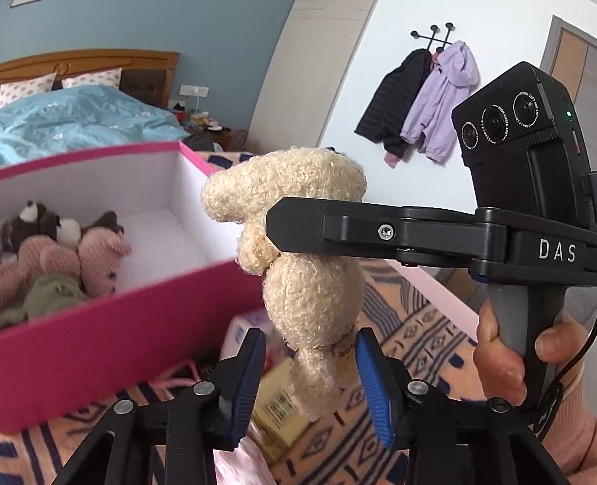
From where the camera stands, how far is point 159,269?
0.942 feet

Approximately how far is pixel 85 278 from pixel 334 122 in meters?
1.857

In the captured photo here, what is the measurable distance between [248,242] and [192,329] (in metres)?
0.117

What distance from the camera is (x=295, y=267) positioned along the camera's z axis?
103 mm

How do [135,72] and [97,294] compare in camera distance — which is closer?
[97,294]

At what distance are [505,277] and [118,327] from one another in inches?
7.19

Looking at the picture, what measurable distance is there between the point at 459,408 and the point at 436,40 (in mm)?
1809

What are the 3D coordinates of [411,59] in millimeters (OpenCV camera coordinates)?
(624, -1072, 1257)

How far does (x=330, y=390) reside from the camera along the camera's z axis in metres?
0.111

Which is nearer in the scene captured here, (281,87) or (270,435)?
(270,435)

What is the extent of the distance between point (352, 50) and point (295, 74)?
0.536m

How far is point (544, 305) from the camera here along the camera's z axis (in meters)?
0.097

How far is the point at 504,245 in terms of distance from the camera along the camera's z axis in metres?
0.064

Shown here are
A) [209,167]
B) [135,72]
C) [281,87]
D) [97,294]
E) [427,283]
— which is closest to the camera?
[97,294]

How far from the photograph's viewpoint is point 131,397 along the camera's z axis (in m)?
0.166

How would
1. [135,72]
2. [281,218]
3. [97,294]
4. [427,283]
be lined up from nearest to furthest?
[281,218]
[97,294]
[427,283]
[135,72]

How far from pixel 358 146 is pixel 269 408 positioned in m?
1.724

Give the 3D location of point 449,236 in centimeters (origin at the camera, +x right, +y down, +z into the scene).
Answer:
(4.5, -0.2, 7.5)

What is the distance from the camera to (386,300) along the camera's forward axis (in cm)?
38.6

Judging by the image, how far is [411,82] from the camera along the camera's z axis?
4.133 ft

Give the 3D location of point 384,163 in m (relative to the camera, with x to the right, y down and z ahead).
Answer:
(0.507, -0.480, 1.578)

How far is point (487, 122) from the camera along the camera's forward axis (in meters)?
0.121

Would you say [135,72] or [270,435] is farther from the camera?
[135,72]
